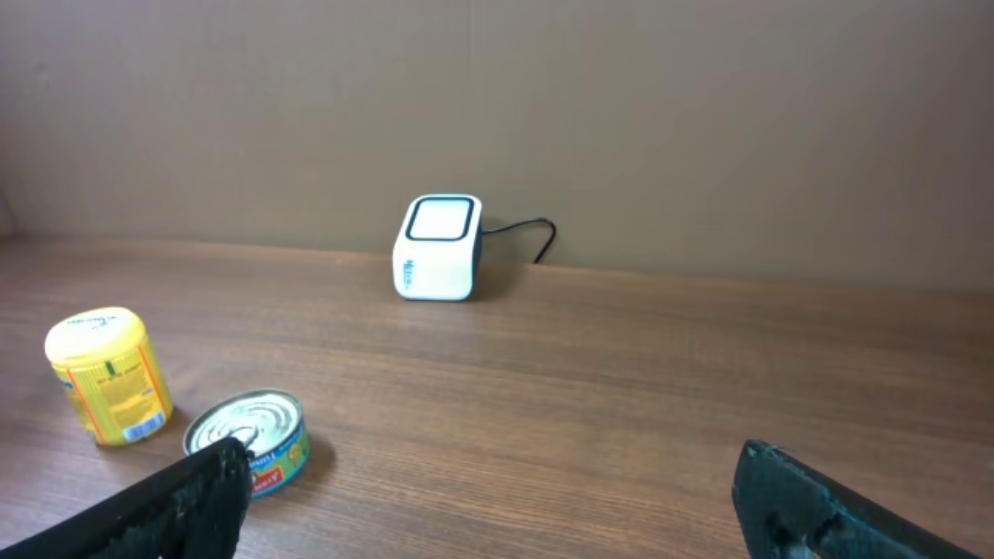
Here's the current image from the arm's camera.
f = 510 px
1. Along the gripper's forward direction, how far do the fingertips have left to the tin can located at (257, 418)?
19.7 cm
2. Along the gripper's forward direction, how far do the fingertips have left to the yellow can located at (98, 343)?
21.4 cm
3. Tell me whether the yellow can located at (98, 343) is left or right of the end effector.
left
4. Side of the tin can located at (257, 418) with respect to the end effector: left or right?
left
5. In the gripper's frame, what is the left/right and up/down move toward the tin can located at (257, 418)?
left by 16.1 cm, then down by 15.7 cm
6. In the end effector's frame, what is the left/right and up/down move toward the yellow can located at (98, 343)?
left by 26.7 cm, then down by 10.9 cm
